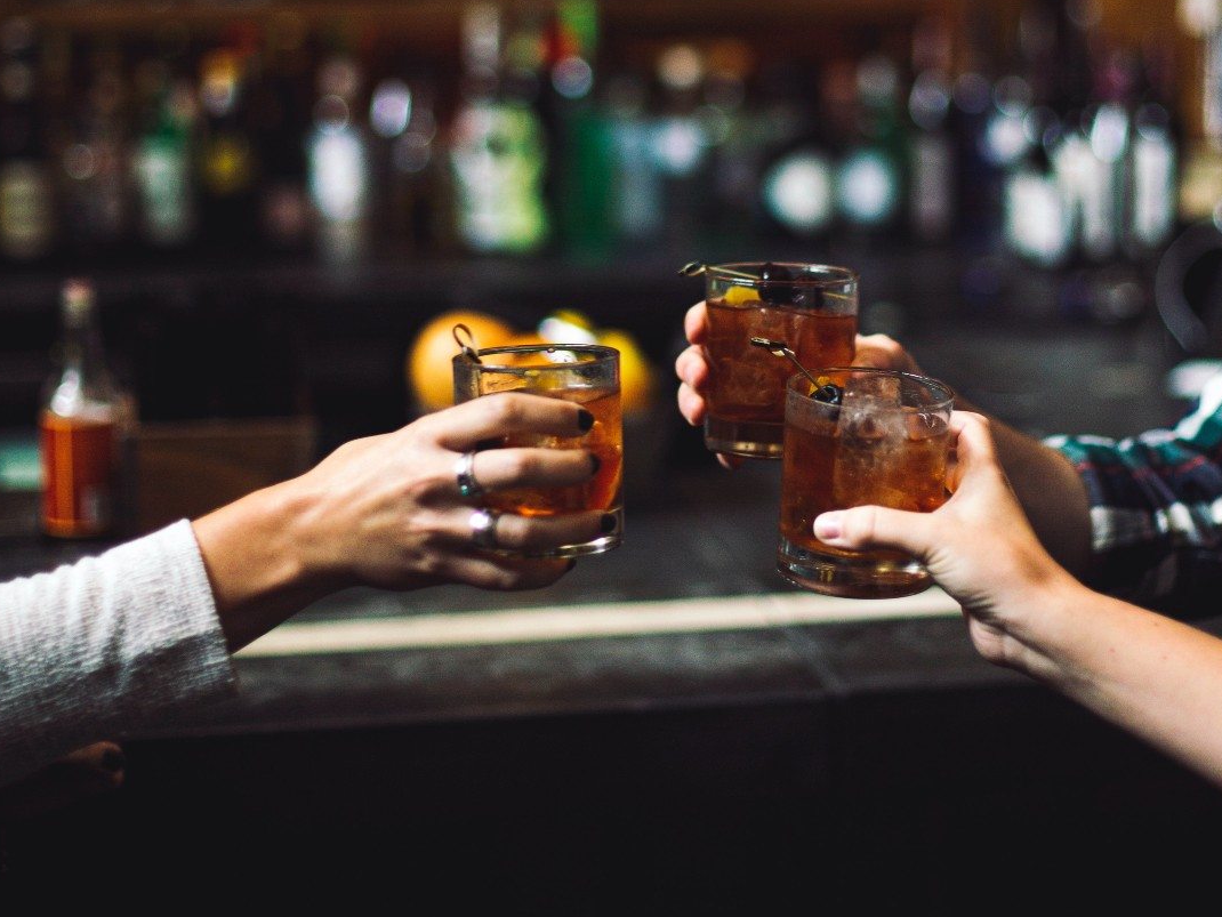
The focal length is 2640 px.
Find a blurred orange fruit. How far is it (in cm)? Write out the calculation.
Location: (442, 352)
Endpoints: (411, 397), (484, 314)
Apparent span = √((484 − 411)² + (397 − 314)²) = 111 px
Actual span ≈ 7.8 cm
Distance from the camera = focal length × actual span ÷ apparent span = 2640 × 7.8 ÷ 111 = 185.5 cm
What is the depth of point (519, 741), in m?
1.381
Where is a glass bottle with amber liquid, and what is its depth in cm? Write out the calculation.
Location: (80, 428)
Endpoints: (80, 537), (83, 279)
Apparent span = √((83 − 80)² + (537 − 279)²) = 258 px
Actual span ≈ 16.1 cm
Distance from the camera = focal length × actual span ÷ apparent span = 2640 × 16.1 ÷ 258 = 164.7 cm
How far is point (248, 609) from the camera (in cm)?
124.4
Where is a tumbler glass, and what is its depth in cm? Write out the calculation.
Location: (861, 472)
Endpoints: (831, 592), (884, 370)
Apparent span = √((884 − 831)² + (592 − 370)²) = 228 px
Actual span ≈ 10.7 cm
Distance from the camera = focal length × actual span ÷ apparent span = 2640 × 10.7 ÷ 228 = 123.9 cm
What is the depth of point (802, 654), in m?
1.471
